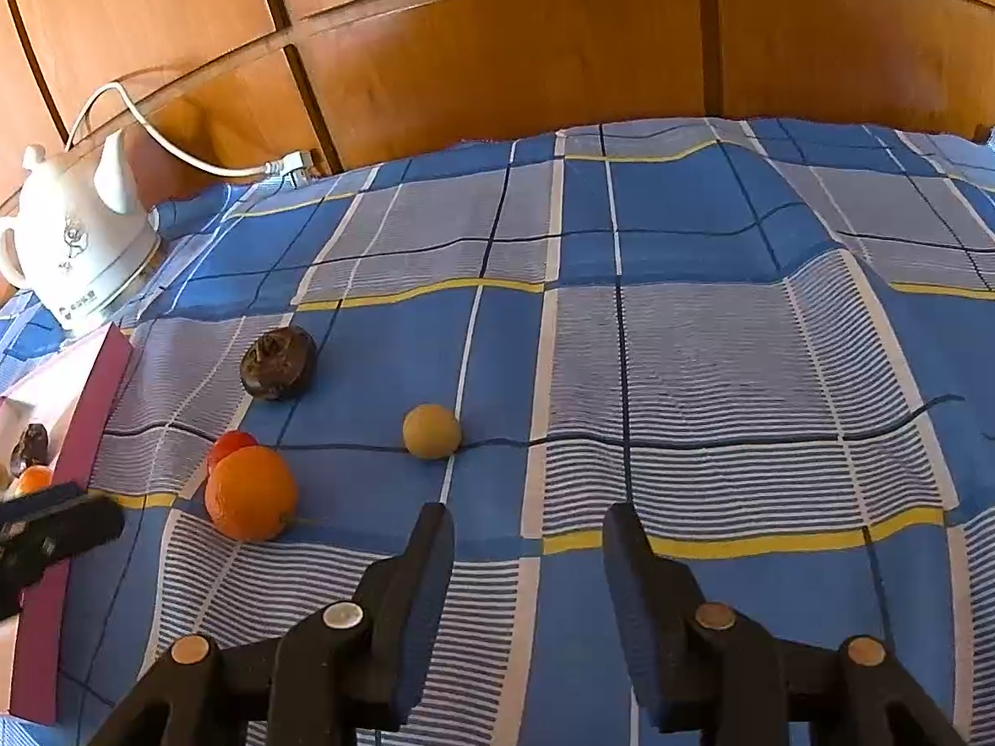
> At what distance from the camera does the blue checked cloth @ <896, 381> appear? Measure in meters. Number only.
0.184
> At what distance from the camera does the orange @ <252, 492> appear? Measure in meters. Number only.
0.186
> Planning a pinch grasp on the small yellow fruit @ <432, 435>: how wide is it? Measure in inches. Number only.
1.0
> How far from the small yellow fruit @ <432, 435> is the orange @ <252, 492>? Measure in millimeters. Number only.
79
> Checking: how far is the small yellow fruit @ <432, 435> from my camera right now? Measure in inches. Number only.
8.3
